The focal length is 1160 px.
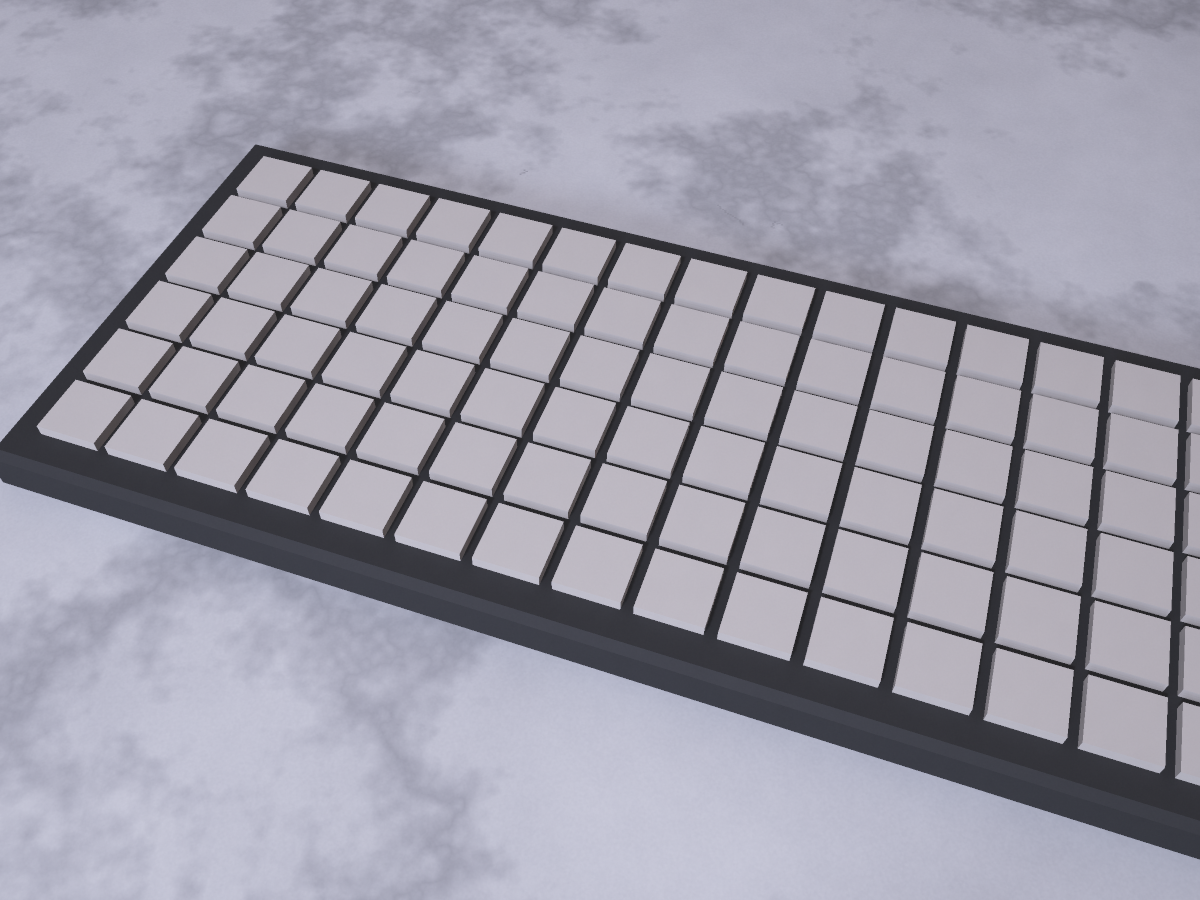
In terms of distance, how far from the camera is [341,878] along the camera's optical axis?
23.1 centimetres

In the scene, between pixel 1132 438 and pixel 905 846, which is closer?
pixel 905 846

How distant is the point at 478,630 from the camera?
0.862ft

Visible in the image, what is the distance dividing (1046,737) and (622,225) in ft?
0.633

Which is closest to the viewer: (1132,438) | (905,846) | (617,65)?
(905,846)

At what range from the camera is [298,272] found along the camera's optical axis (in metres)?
0.314

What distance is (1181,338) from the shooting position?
1.073 ft

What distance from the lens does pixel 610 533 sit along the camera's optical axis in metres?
0.266

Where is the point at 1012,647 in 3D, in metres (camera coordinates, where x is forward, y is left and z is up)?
(0.249, -0.089, -0.043)

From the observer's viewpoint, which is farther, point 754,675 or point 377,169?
point 377,169

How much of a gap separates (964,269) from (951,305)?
0.017 metres

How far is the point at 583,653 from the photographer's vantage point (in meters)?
0.254

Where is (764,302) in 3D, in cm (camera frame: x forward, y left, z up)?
(31.0, -4.4, 4.0)

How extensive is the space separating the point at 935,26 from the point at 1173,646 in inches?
10.39

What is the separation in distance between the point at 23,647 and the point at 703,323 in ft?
0.595

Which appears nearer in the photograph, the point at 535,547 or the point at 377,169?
the point at 535,547

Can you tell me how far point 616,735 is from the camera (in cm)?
25.0

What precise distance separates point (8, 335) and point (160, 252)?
0.049 m

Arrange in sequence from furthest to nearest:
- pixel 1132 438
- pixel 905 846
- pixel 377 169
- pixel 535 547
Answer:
pixel 377 169 > pixel 1132 438 > pixel 535 547 > pixel 905 846

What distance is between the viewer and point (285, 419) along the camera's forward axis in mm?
286

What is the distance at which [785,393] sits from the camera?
29.4 cm

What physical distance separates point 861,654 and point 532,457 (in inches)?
3.48

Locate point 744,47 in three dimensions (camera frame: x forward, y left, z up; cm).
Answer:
(41.4, -5.2, 14.4)
